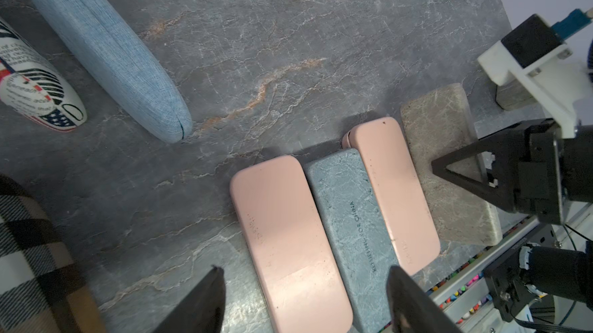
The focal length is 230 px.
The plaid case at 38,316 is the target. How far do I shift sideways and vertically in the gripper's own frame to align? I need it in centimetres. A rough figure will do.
left: 14 centimeters; down: 4 centimeters
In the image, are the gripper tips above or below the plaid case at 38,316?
above
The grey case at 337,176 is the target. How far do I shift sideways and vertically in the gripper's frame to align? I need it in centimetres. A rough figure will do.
right: 4 centimeters; down: 3 centimeters
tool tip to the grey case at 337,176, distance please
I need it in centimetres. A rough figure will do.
approximately 14 centimeters
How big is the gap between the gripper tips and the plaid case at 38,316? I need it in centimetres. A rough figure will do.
approximately 14 centimeters
